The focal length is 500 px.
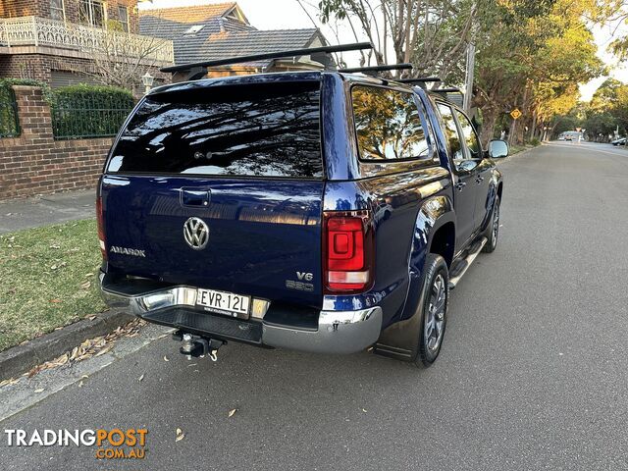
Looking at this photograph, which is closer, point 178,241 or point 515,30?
point 178,241

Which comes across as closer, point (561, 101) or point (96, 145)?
point (96, 145)

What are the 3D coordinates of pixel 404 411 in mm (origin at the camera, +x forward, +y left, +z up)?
(3047, -558, -1083)

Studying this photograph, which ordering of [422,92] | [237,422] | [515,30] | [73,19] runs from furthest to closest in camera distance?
[73,19] → [515,30] → [422,92] → [237,422]

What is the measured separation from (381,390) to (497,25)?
12.3 metres

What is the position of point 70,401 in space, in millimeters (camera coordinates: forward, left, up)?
(3139, 1545, -1054)

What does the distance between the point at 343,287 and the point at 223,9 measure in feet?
107

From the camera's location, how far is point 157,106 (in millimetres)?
3273

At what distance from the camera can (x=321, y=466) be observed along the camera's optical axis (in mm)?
2555

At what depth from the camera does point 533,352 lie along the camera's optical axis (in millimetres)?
3826

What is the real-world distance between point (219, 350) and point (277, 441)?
46.2 inches

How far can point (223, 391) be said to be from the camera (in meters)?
3.25

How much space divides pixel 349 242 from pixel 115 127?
32.0ft

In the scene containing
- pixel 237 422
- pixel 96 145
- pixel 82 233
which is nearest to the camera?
pixel 237 422

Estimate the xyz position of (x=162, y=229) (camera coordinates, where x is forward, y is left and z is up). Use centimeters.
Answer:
(288, 88, 4)

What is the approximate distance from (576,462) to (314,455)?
137 centimetres

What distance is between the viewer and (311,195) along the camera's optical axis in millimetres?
2477

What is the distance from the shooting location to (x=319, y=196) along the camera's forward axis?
96.8 inches

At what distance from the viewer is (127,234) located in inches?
121

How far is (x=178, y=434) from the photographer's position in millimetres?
2811

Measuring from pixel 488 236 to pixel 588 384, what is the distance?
303cm

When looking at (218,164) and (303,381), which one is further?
(303,381)

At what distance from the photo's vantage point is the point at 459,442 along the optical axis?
2.75m
